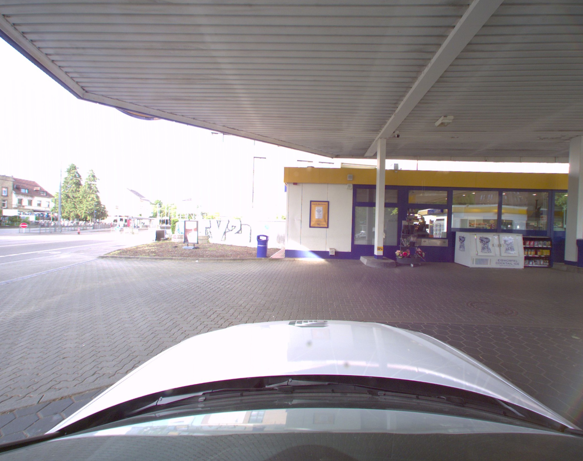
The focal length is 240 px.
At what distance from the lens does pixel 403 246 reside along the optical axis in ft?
26.7

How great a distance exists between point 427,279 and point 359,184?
4.28 metres

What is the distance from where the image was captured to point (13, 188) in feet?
218

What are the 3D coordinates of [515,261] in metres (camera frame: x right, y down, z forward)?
(7.77, 1.04, 7.76)

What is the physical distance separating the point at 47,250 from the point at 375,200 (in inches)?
737

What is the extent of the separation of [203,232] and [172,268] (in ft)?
37.9

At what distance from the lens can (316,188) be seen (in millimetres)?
9301

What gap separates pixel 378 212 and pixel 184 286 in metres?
6.42

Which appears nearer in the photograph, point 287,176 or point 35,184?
point 287,176

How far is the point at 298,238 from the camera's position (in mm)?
9399

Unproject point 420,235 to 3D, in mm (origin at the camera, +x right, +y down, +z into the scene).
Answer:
(5888, 230, 10461)

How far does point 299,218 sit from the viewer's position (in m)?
9.37

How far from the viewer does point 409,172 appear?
886 cm

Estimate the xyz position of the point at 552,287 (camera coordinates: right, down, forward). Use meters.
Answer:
(6.66, 1.42, 5.67)

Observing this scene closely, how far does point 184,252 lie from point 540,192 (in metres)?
15.5

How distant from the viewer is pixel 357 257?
9202 millimetres

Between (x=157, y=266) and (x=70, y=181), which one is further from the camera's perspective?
(x=70, y=181)

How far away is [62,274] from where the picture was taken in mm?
8224

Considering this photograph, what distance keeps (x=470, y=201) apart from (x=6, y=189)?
321 feet

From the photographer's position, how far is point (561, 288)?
18.5ft

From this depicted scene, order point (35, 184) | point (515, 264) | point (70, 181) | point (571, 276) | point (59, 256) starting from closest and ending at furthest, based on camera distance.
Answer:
point (571, 276) < point (515, 264) < point (59, 256) < point (70, 181) < point (35, 184)

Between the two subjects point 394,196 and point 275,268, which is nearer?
point 275,268

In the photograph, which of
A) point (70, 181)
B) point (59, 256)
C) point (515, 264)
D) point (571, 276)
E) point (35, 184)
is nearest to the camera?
point (571, 276)
